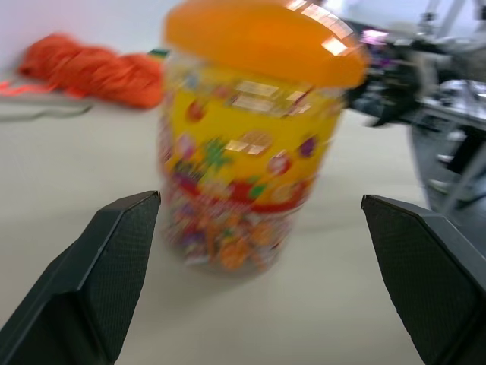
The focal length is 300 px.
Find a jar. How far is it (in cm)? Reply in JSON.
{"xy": [250, 184], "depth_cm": 20.8}
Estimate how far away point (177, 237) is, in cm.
26.5
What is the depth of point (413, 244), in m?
0.073
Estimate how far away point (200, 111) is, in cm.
19.2
